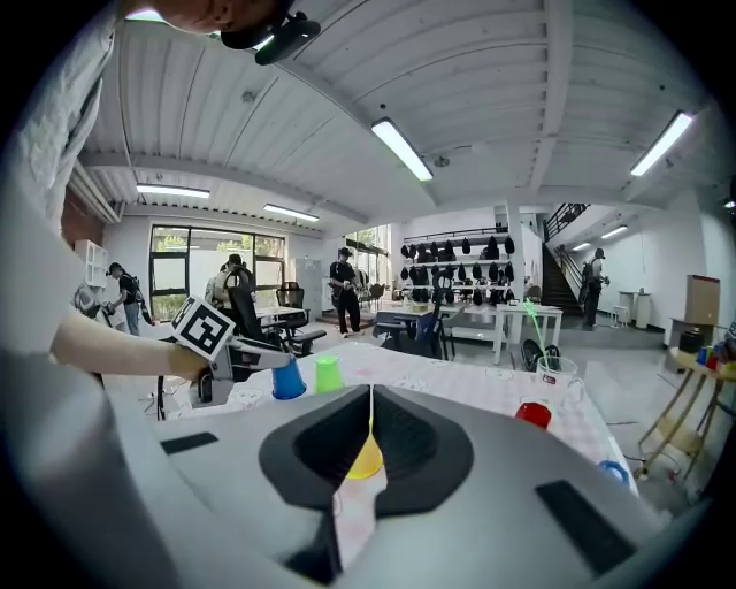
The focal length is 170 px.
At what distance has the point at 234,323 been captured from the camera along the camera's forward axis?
20.7cm

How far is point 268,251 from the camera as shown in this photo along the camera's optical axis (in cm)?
418.1

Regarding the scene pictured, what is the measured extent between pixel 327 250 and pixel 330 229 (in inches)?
25.73

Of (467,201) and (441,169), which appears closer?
(441,169)

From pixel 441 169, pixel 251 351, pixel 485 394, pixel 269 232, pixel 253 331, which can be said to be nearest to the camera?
pixel 251 351

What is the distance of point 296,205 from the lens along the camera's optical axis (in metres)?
3.351

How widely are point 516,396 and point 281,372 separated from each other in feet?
1.677

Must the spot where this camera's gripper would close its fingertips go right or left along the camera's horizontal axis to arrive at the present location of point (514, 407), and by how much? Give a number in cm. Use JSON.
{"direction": "right", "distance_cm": 29.7}

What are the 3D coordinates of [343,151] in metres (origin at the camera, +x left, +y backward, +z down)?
(0.368, -1.898, -2.019)

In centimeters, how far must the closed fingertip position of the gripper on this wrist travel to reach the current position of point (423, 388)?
33.9

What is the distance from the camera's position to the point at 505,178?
85.48 inches

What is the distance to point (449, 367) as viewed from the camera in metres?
0.471

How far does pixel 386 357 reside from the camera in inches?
22.49

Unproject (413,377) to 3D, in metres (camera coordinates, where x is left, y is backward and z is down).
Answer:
(-0.113, -0.430, 0.203)

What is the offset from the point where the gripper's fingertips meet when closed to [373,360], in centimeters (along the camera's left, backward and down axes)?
(-1.5, -43.8, 14.0)

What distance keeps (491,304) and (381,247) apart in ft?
13.224

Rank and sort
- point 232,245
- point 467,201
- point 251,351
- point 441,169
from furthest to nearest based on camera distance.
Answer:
point 232,245 > point 467,201 > point 441,169 > point 251,351

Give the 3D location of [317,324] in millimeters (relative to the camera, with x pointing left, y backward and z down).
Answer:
(1386, -4441, 632)

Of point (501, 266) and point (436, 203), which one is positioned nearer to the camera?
point (501, 266)

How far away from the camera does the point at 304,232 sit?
4558mm

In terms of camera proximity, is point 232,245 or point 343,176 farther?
point 232,245

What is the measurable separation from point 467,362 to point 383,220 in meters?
3.613

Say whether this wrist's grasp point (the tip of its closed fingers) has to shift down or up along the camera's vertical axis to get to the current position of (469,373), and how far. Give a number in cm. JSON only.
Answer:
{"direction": "down", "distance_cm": 14.7}

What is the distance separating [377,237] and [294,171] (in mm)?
3633

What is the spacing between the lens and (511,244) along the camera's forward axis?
216.4 cm

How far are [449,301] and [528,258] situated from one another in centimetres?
340.2

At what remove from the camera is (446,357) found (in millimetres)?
2084
